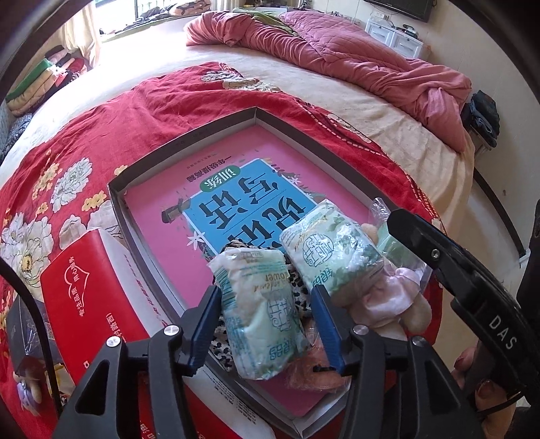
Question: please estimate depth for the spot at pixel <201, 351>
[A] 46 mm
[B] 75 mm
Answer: [B] 75 mm

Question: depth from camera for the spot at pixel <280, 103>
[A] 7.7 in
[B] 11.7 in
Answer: [B] 11.7 in

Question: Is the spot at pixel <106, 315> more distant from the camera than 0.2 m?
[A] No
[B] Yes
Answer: [A] No

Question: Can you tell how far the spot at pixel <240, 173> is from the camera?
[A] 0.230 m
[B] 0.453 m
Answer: [A] 0.230 m

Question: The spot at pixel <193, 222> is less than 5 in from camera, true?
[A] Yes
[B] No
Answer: [B] No

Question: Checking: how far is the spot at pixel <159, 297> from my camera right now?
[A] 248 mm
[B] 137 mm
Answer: [B] 137 mm

